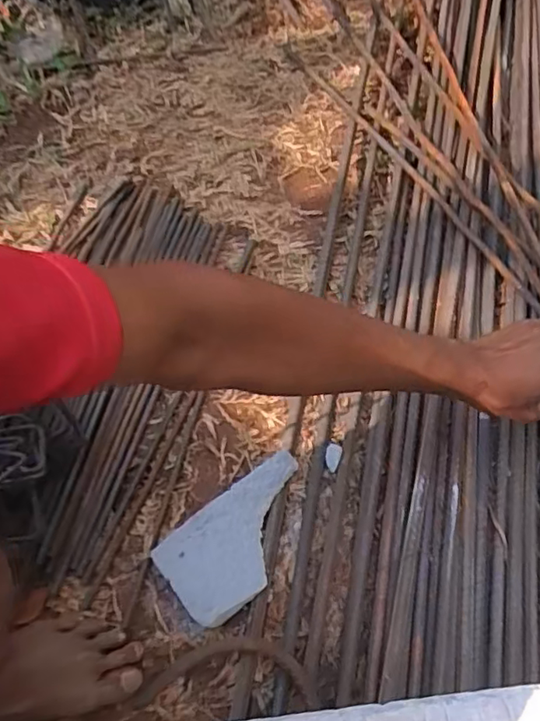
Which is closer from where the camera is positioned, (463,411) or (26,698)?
(26,698)

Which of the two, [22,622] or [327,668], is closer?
[327,668]

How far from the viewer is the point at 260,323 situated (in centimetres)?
38.2

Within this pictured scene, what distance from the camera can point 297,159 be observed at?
3.124 ft

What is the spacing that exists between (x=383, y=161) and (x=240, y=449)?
1.681 ft

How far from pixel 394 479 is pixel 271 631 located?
20.2 cm

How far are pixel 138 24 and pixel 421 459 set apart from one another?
102.3 cm

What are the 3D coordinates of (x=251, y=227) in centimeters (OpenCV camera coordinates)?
(-1.9, -17.9, 87.2)

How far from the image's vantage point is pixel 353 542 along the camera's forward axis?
1.911 feet

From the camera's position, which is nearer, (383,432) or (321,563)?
(321,563)

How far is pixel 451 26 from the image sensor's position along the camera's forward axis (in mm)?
1080

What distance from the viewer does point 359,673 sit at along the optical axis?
0.512 m

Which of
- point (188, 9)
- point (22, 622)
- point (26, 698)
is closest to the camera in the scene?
point (26, 698)

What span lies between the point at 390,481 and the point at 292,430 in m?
0.127

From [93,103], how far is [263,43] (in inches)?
12.90

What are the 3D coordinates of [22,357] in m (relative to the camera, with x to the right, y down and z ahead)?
(-0.104, 0.002, 0.271)

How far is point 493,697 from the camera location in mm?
371

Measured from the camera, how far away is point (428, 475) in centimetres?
58.5

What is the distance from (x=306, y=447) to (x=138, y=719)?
314 millimetres

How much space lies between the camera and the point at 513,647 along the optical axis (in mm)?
483

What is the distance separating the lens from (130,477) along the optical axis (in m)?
0.664

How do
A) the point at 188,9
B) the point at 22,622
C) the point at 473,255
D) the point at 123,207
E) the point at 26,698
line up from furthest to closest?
the point at 188,9, the point at 123,207, the point at 473,255, the point at 22,622, the point at 26,698

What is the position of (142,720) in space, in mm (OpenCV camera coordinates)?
(-118, 337, 518)
